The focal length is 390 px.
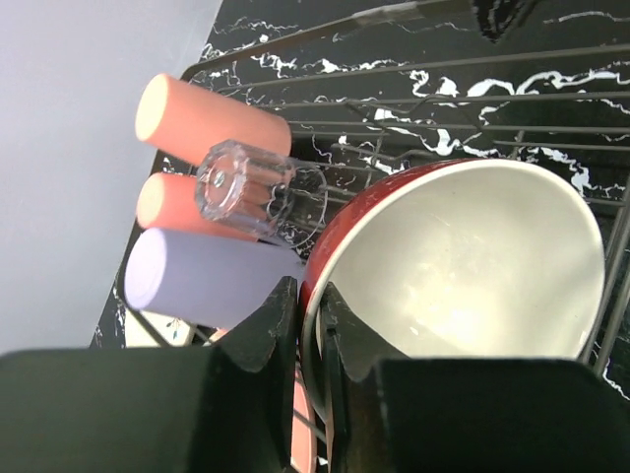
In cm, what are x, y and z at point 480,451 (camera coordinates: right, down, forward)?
(1.3, 1.7, 3.0)

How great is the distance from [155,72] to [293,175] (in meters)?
0.450

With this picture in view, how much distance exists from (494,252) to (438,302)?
35 mm

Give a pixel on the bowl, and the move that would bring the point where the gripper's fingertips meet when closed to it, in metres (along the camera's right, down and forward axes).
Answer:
(463, 267), offset (0.071, -0.006, 0.031)

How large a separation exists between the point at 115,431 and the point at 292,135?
1.402 feet

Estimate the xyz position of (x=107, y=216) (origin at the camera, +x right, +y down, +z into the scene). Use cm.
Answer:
(-36.3, -4.1, 66.4)

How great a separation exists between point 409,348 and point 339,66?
1.072 ft

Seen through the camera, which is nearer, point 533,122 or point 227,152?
point 533,122

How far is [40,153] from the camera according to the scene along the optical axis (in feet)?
1.874

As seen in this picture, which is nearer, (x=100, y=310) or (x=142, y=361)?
(x=142, y=361)

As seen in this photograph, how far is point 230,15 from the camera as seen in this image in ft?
2.003

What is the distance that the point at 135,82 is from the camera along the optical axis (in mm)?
614

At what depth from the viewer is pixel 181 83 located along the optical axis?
0.328 m

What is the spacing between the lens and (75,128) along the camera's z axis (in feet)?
1.926

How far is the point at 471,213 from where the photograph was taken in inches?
6.49

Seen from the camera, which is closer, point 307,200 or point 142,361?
point 142,361

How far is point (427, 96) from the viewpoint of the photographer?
318mm

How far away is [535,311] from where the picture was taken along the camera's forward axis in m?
0.163
